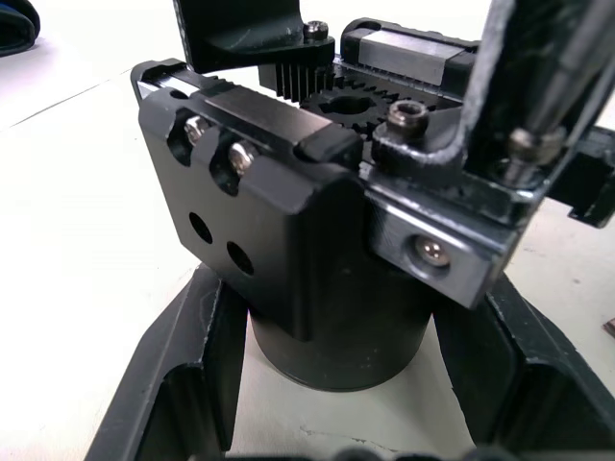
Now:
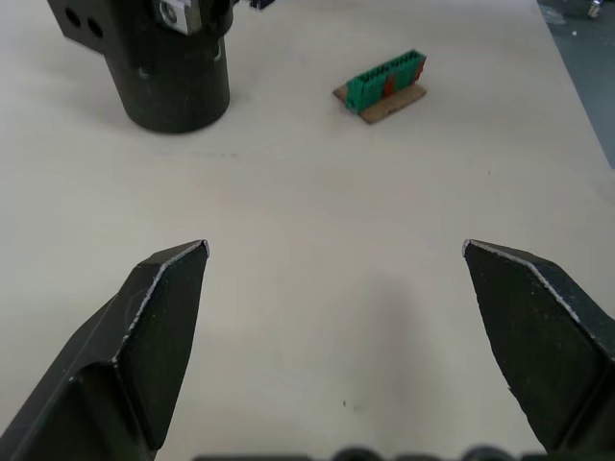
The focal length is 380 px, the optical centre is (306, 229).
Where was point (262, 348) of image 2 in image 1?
out of view
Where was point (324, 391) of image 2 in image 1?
out of view
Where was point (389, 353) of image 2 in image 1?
out of view
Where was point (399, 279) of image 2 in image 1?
out of view
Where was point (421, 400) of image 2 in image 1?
out of view
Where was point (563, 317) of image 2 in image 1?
on the gripper
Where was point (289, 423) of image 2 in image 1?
out of view
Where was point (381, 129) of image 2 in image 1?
out of view
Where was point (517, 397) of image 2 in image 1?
on the gripper
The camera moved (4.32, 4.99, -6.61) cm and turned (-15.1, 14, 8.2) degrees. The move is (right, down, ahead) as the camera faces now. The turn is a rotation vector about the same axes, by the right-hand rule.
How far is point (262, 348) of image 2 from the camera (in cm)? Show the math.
Same point in image 1: out of view, so can't triangulate
Estimated depth ≈ 11.3 cm
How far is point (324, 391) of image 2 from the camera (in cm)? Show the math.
Same point in image 1: out of view, so can't triangulate
Estimated depth ≈ 10.9 cm
